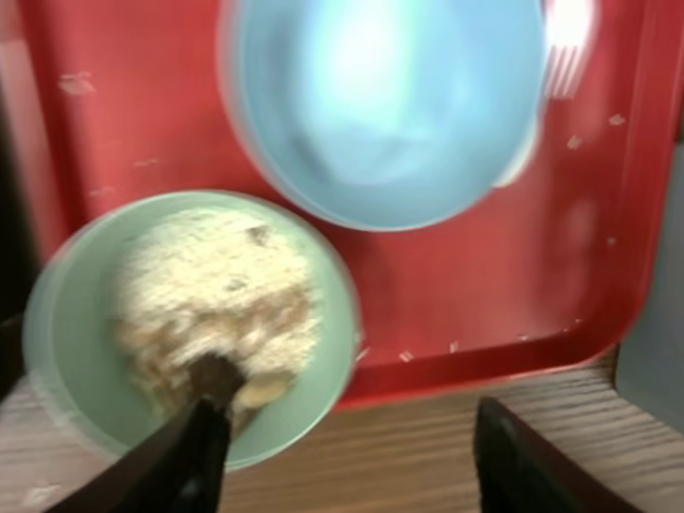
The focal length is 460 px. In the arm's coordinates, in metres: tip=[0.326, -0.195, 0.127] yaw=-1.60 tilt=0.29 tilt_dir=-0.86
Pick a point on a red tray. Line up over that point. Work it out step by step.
Red tray: at (503, 291)
Where the gripper would land: (291, 263)
Offset right in the image ≈ 0.118 m
Offset up in the image ≈ -0.027 m
Image right, in the arm's axes = (cos(yaw), sin(yaw)) = (cos(-1.60), sin(-1.60)) = (-0.029, -1.000)
Image up, in the arm's axes = (-sin(yaw), cos(yaw)) = (1.000, -0.029)
Move = offset right × image right + offset up × image up = 0.118 × (-0.029, -1.000) + (-0.027) × (1.000, -0.029) = (-0.030, -0.117) m
Target = tip + move = (0.326, -0.195) + (-0.030, -0.117) = (0.296, -0.312) m
Length of the move = √((-0.030)² + (-0.117)²) = 0.121 m
Lined up before the move (within 0.02 m)? 0.121 ≥ 0.02, so no
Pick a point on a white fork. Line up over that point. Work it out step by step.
White fork: at (560, 84)
Where the gripper would land: (291, 263)
Offset right in the image ≈ 0.134 m
Offset up in the image ≈ 0.082 m
Image right, in the arm's axes = (cos(yaw), sin(yaw)) = (cos(-1.60), sin(-1.60)) = (-0.029, -1.000)
Image up, in the arm's axes = (-sin(yaw), cos(yaw)) = (1.000, -0.029)
Move = offset right × image right + offset up × image up = 0.134 × (-0.029, -1.000) + 0.082 × (1.000, -0.029) = (0.078, -0.136) m
Target = tip + move = (0.326, -0.195) + (0.078, -0.136) = (0.404, -0.331) m
Length of the move = √(0.078² + (-0.136)²) = 0.157 m
Lined up before the move (within 0.02 m)? 0.157 ≥ 0.02, so no
